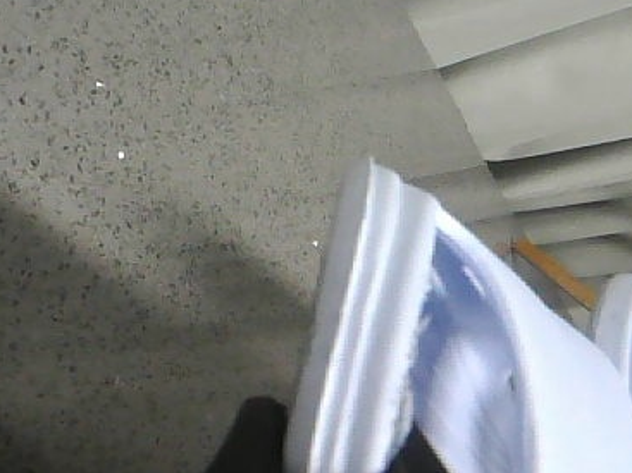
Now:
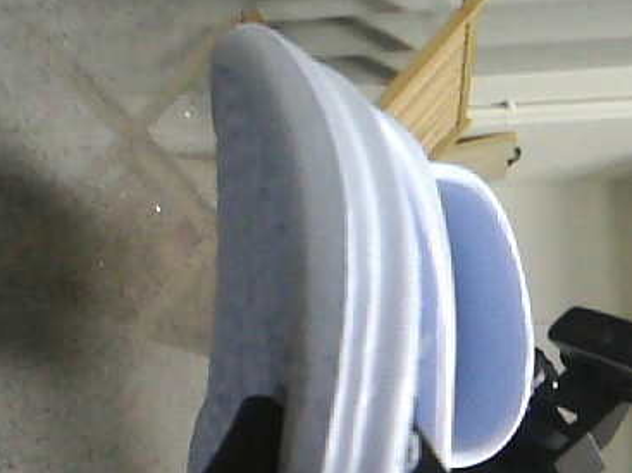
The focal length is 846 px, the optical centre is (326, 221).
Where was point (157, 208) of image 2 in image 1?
hidden
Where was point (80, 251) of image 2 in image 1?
hidden
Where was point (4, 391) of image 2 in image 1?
out of view
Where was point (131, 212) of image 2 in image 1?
hidden
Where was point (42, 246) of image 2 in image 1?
hidden
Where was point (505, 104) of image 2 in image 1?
out of view
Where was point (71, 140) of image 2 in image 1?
hidden
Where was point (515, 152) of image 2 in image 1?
out of view
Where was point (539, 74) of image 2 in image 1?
out of view
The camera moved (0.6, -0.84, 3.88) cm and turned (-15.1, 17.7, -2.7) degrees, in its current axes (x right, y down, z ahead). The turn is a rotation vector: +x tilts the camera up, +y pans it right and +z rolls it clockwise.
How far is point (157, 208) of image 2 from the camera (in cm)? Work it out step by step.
Match in image 1: hidden, so can't triangulate
Depth ≈ 63.6 cm
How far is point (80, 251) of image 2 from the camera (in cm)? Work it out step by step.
Match in image 1: hidden, so can't triangulate
Depth ≈ 48.9 cm
